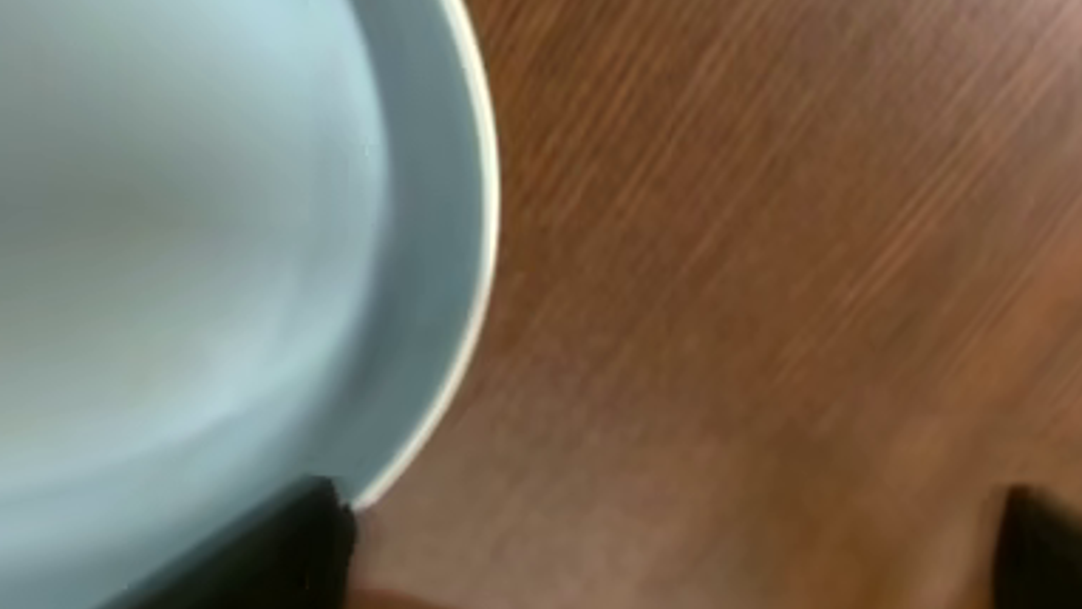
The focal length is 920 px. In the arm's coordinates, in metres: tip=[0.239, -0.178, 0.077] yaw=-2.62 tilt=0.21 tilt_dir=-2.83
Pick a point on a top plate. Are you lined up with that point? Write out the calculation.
Top plate: at (49, 134)
Spot straight below the gripper: (567, 163)
Offset right in the picture ≈ -0.084 m
Offset up in the picture ≈ 0.015 m
Picture right, in the arm's axes = (cos(yaw), sin(yaw)) = (cos(-2.62), sin(-2.62)) = (-0.867, -0.498)
Picture up, in the arm's axes = (-sin(yaw), cos(yaw)) = (0.498, -0.867)
Move = offset right × picture right + offset up × picture up = -0.084 × (-0.867, -0.498) + 0.015 × (0.498, -0.867) = (0.080, 0.029) m
Target = tip + move = (0.239, -0.178) + (0.080, 0.029) = (0.319, -0.149) m
Distance to move = √(0.080² + 0.029²) = 0.085 m
Lined up (within 0.02 m)? 0.085 ≥ 0.02, so no
